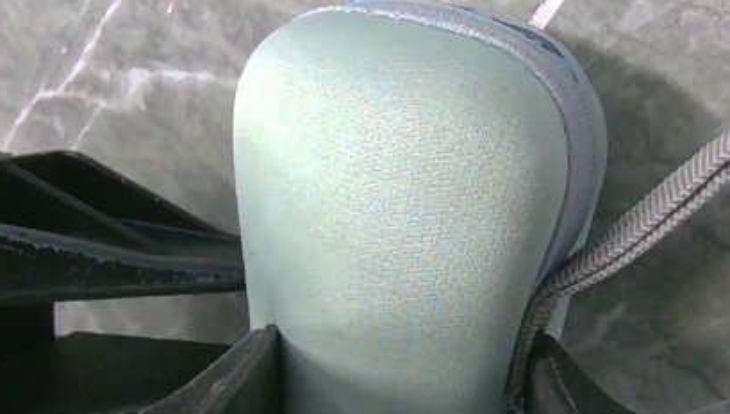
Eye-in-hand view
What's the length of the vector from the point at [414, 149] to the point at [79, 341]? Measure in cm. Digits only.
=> 14.7
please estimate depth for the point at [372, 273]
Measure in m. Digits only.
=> 0.123
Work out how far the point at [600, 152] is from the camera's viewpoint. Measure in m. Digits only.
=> 0.145
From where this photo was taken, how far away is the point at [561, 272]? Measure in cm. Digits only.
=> 13.1
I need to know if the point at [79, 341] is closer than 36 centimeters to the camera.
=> Yes.
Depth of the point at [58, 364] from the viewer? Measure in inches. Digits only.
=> 8.3
